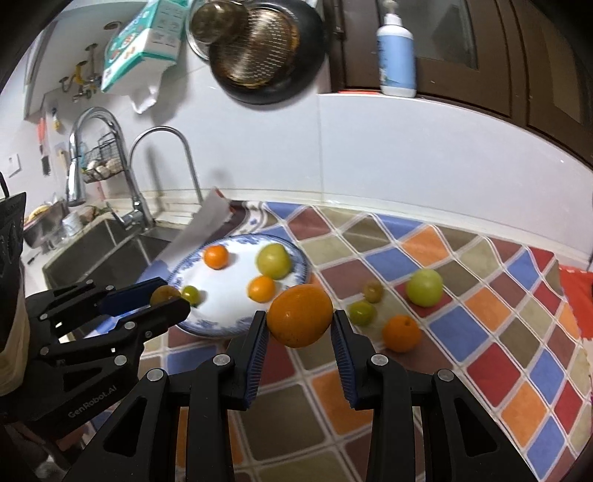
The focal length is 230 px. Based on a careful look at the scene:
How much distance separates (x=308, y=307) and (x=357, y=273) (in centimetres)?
23.3

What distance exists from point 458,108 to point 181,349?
1.718 ft

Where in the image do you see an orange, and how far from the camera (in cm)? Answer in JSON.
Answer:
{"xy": [401, 332], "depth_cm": 20.7}

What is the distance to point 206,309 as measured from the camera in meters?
0.287

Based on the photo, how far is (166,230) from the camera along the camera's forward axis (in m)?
0.534

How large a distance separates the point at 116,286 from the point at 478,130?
29.42 inches

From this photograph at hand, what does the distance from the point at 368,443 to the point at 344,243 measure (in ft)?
1.010

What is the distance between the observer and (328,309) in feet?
0.366

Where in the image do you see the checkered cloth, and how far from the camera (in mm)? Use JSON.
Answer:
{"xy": [481, 333], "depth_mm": 212}

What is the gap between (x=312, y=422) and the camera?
0.169 metres

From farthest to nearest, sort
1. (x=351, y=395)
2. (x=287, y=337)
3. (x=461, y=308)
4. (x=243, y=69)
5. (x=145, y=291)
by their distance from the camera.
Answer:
(x=243, y=69), (x=461, y=308), (x=145, y=291), (x=287, y=337), (x=351, y=395)

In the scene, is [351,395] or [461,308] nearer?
[351,395]

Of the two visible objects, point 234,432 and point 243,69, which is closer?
point 234,432

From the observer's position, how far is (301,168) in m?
0.409

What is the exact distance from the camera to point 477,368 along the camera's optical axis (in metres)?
0.178

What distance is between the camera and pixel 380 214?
381mm

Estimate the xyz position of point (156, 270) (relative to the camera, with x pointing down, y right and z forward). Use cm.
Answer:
(2.8, -26.6, 36.5)

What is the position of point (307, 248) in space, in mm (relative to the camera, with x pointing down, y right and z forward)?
(-11, 14, 386)

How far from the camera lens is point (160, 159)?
52.2cm

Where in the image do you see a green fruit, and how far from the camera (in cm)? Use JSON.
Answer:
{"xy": [424, 287], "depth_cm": 24.9}

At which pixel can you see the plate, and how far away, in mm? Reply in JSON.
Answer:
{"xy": [222, 311], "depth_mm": 281}
